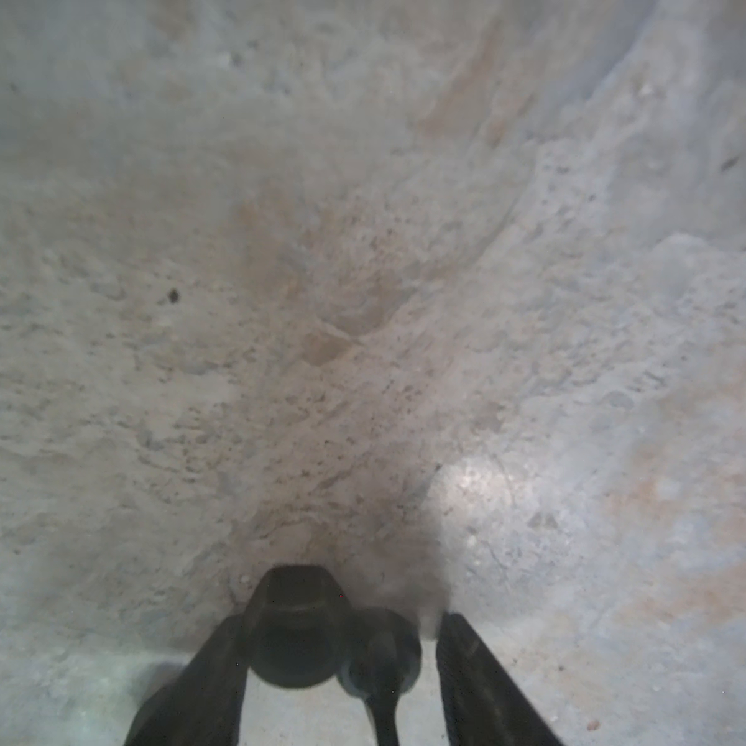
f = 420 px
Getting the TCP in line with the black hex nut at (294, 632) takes 0.4 inches left and 0.4 inches up.
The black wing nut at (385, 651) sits 0.4 inches from the gripper's fingertips.
